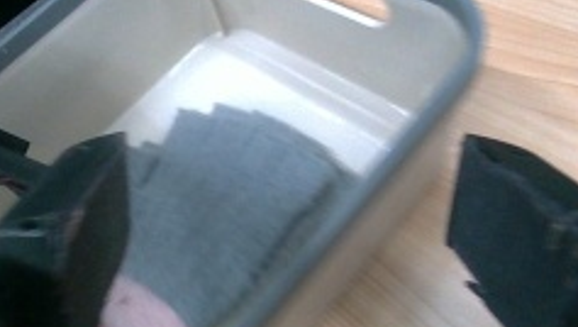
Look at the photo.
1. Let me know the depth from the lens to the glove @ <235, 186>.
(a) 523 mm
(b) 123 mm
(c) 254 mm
c
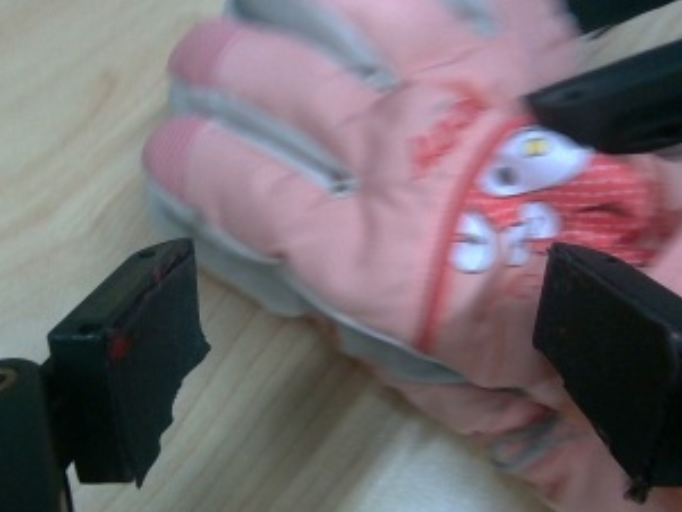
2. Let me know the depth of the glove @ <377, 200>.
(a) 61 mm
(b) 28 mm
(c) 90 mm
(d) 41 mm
c
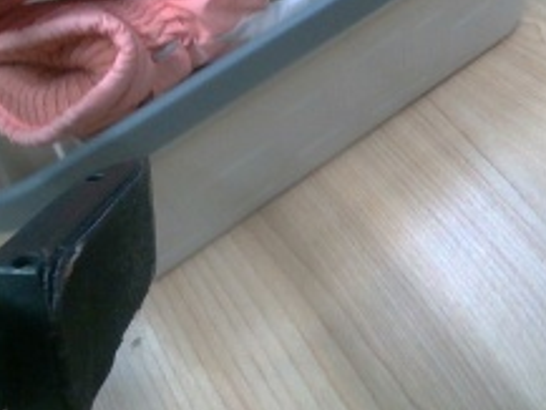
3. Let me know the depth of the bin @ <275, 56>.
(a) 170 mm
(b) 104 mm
a
